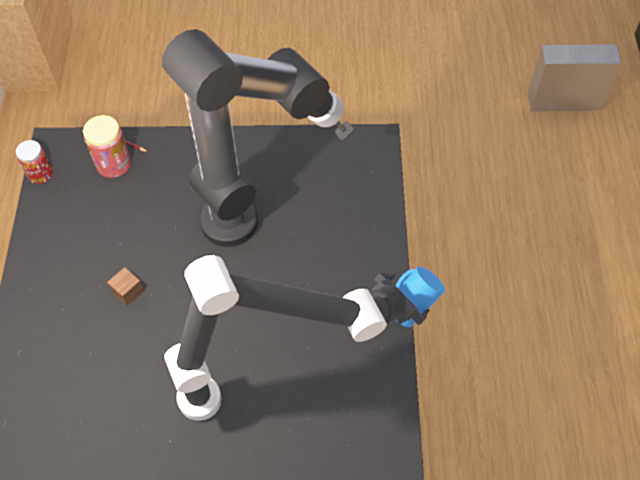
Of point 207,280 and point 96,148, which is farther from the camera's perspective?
point 96,148

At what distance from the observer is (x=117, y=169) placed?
205.3cm

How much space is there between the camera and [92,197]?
2051 millimetres

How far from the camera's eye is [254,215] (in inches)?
77.85

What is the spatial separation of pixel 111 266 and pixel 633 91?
7.813 ft

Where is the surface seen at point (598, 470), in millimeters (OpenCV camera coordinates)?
(870, 720, 2623)

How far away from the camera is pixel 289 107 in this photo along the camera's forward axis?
1740 mm

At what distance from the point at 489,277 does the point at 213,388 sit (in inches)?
58.43

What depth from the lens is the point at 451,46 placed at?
3.549 meters

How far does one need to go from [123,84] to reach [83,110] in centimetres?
19.9

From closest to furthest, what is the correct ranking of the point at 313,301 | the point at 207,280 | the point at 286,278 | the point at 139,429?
1. the point at 207,280
2. the point at 313,301
3. the point at 139,429
4. the point at 286,278

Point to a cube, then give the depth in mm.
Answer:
(125, 286), 1865 mm

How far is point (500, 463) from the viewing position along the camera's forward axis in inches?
103.84

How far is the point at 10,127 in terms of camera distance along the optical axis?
10.988 feet

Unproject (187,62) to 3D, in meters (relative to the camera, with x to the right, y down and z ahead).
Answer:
(-0.238, -0.319, 1.510)

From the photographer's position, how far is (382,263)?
6.389 feet

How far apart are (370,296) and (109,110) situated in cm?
213.5

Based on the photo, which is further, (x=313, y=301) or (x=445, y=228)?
(x=445, y=228)
